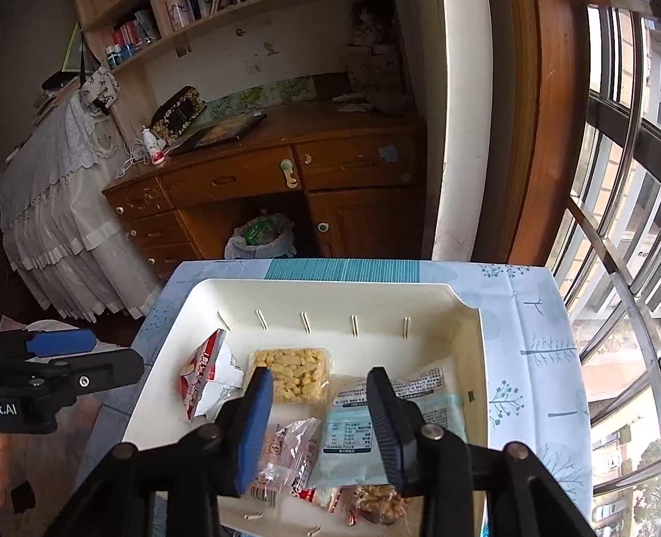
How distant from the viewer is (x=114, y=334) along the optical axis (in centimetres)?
124.0

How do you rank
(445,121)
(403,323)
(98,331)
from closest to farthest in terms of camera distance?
1. (403,323)
2. (445,121)
3. (98,331)

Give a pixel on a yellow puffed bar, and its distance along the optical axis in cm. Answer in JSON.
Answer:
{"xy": [294, 371], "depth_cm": 29.3}

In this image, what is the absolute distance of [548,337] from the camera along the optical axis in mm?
292

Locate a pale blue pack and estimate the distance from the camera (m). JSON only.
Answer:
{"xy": [352, 444], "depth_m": 0.219}

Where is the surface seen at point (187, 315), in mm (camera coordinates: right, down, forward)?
(-164, 52, 310)

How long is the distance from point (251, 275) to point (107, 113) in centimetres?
117.2

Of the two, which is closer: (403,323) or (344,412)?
(344,412)

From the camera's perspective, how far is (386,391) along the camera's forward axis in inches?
3.80

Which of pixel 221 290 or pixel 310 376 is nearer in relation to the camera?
pixel 310 376

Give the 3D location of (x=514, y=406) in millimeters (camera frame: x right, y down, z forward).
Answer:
(198, 140, 246)

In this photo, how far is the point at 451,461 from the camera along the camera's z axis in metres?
0.060

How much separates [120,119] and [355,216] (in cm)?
110.4

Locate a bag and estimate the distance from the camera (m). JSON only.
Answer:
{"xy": [262, 240], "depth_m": 1.250}

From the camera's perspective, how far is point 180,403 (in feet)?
0.918

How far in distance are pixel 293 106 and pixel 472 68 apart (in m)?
0.834

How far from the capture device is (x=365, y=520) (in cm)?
18.8

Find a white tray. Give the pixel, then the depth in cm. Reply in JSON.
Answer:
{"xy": [163, 391], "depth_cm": 25.9}

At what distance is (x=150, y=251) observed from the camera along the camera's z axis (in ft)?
3.693

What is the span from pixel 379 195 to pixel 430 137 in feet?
0.947

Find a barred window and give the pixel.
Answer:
[634, 255]

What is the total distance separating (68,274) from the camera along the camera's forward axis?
1112 millimetres

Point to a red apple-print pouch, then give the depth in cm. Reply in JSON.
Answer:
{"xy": [207, 376], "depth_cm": 25.0}
